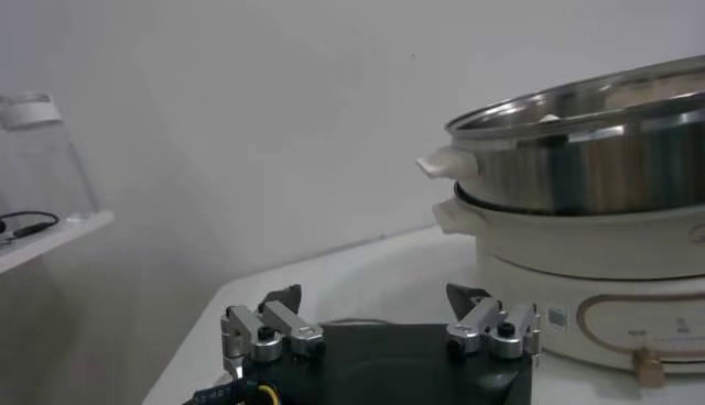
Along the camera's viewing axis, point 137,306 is 75.4 centimeters out.
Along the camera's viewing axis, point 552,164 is 25.9 centimeters out.
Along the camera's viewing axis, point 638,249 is 25.0 centimeters out.
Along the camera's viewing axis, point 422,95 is 66.4 centimeters out.
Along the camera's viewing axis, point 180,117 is 65.2 centimeters out.
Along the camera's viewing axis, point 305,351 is 15.2 centimeters out.
